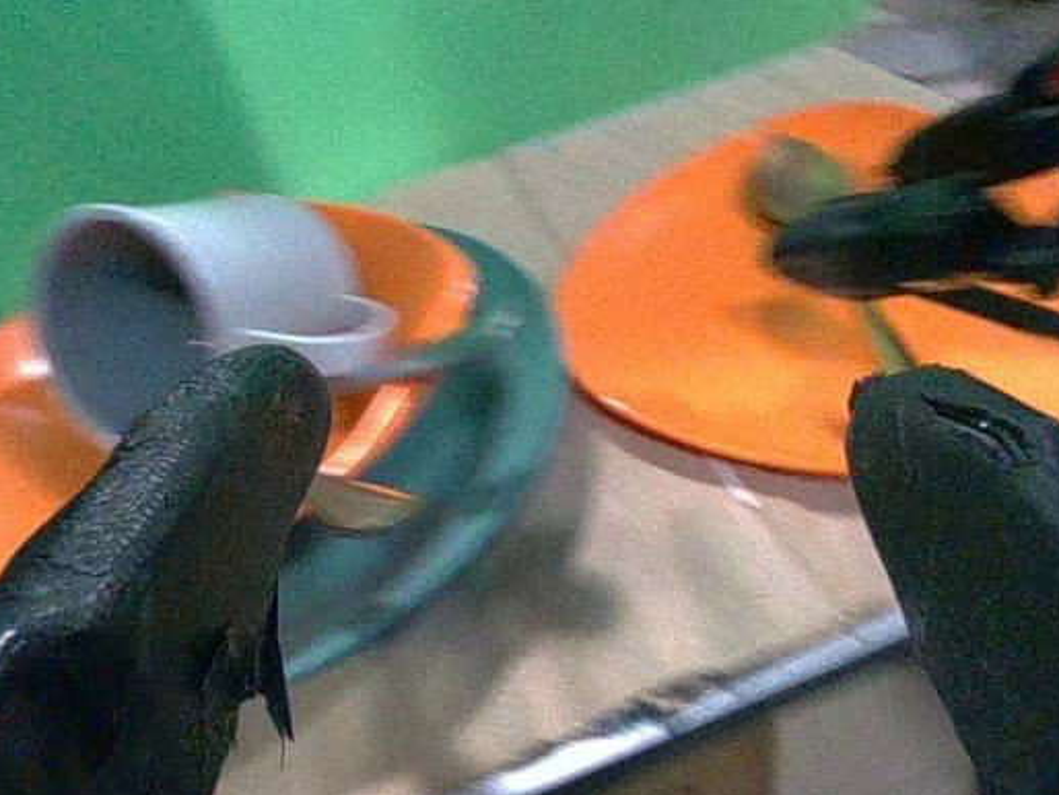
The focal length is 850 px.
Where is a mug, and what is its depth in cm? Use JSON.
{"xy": [283, 291], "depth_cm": 25.6}
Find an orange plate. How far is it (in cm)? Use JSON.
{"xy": [711, 353], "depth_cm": 30.6}
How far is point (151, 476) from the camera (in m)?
0.07
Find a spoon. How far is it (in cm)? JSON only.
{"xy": [794, 174], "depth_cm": 36.3}
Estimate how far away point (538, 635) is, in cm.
24.0
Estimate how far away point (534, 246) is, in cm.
39.9
